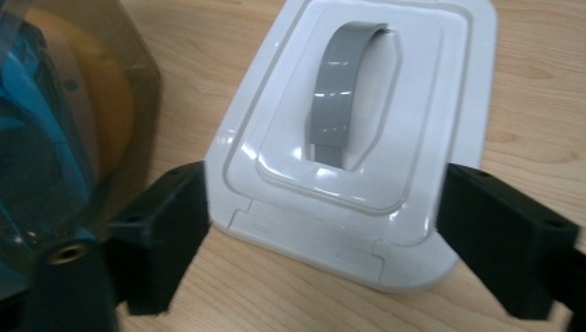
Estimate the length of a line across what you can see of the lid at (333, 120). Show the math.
Actual size ≈ 17.3 cm
Edge pixels: (235, 96), (479, 156)
Size in pixels = √((479 − 235)² + (156 − 96)²) = 251 px
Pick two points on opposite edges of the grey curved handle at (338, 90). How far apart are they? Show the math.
Actual size ≈ 10.1 cm
Edge pixels: (315, 161), (362, 22)
Size in pixels = √((362 − 315)² + (161 − 22)²) = 147 px
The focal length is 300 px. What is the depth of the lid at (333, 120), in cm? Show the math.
Depth = focal length × actual size ÷ size in pixels = 300 × 17.3 ÷ 251 = 20.7 cm
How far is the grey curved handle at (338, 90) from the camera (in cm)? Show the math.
Depth = focal length × actual size ÷ size in pixels = 300 × 10.1 ÷ 147 = 20.6 cm
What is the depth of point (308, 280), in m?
0.176
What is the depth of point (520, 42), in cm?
22.5
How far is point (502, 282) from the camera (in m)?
0.074
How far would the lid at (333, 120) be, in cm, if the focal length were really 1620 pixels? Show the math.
Depth = focal length × actual size ÷ size in pixels = 1620 × 17.3 ÷ 251 = 111.7 cm
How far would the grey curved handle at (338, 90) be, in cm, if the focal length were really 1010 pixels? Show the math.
Depth = focal length × actual size ÷ size in pixels = 1010 × 10.1 ÷ 147 = 69.4 cm
